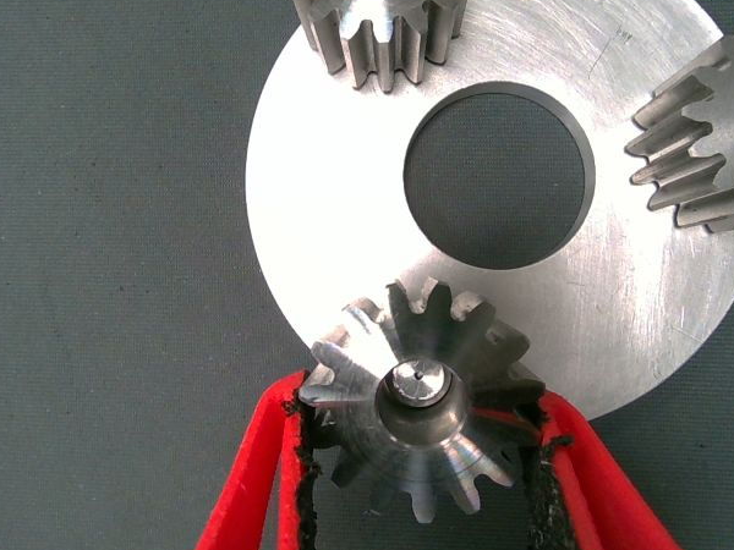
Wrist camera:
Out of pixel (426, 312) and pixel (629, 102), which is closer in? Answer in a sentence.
I'd say pixel (426, 312).
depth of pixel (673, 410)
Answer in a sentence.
That's 132mm.
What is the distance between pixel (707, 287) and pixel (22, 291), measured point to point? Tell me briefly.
~198mm
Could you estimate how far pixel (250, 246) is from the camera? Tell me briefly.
140mm, roughly.
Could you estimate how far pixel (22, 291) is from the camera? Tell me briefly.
Around 144mm.
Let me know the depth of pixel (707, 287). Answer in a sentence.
I'd say 126mm.
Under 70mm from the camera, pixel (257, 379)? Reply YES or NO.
NO
